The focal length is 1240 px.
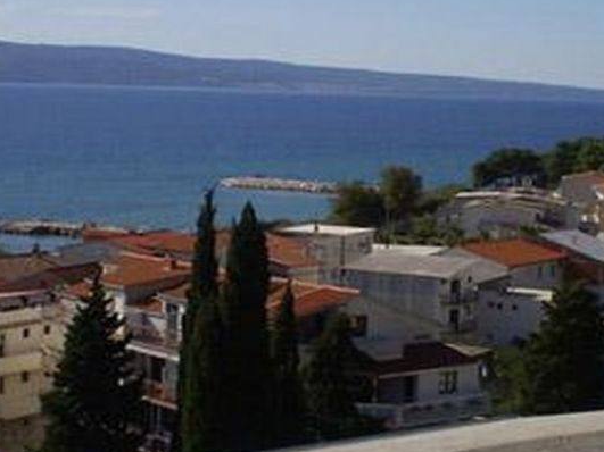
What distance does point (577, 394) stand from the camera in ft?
79.1

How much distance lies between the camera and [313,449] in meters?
10.5

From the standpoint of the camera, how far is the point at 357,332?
112 ft

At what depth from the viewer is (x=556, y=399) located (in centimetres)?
2414

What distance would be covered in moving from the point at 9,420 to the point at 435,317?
44.5 feet

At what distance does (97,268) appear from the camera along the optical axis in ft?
145

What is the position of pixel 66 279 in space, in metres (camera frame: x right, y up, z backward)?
(-8.20, -1.87, -44.16)

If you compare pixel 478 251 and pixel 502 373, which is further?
pixel 478 251

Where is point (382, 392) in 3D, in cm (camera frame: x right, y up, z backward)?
(205, -419, -3134)

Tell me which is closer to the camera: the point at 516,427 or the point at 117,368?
the point at 516,427

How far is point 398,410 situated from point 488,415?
7.82 feet

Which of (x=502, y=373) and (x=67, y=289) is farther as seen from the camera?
(x=67, y=289)

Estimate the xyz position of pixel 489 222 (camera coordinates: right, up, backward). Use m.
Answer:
(10.02, 0.20, -65.48)

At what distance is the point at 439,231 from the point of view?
212ft

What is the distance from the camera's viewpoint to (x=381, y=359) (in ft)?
105

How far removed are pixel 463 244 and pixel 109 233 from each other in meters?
17.8

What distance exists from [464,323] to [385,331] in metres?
6.23

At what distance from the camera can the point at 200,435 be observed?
21.6 metres

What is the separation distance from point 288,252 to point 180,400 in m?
20.9

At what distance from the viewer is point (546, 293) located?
42.2 metres

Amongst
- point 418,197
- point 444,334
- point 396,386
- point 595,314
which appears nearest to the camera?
point 595,314

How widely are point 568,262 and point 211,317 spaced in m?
27.1

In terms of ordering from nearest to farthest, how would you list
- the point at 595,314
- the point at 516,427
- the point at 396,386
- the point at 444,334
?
the point at 516,427 → the point at 595,314 → the point at 396,386 → the point at 444,334
